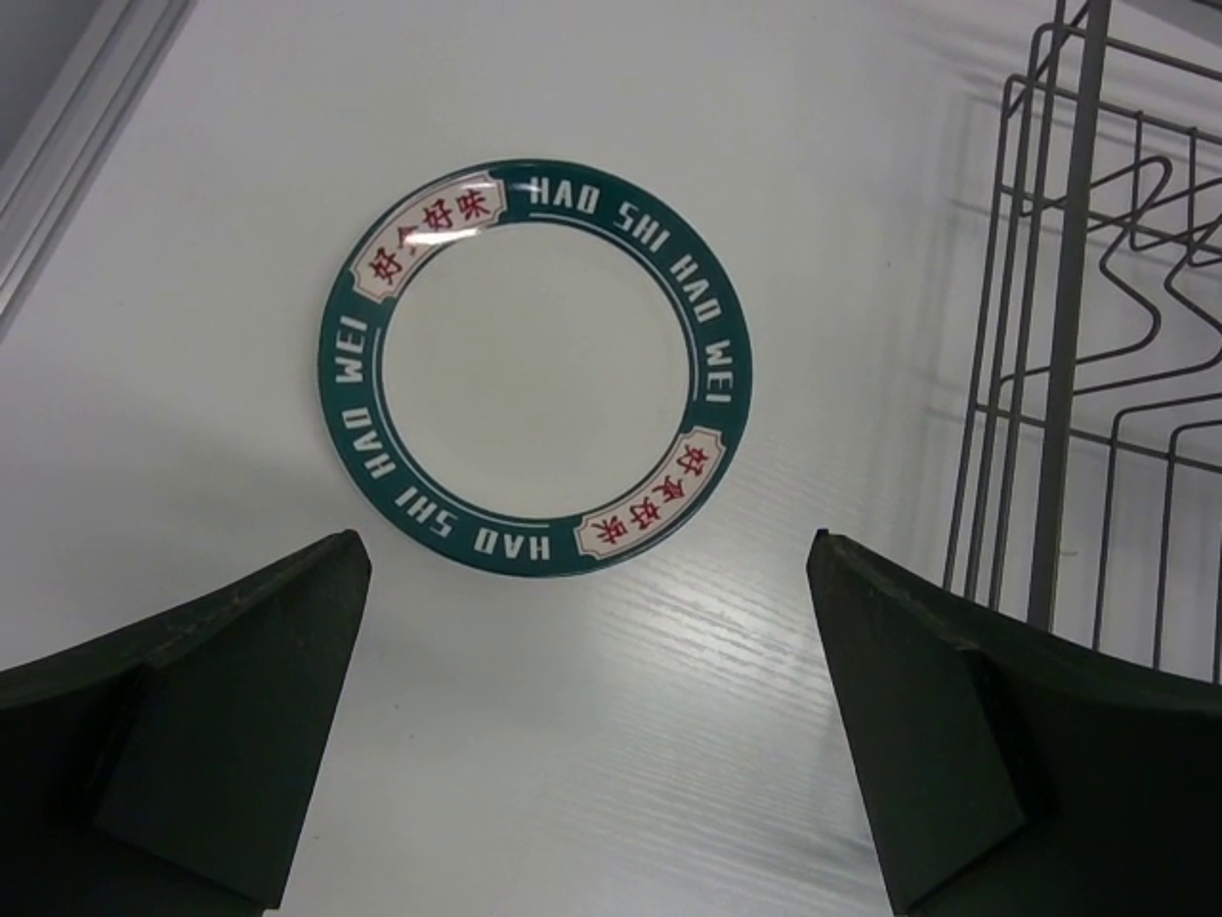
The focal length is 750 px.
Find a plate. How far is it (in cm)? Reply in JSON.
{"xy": [537, 344], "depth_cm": 32.5}
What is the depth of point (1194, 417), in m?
0.366
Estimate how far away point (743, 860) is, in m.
0.303
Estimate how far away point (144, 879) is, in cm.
8.1
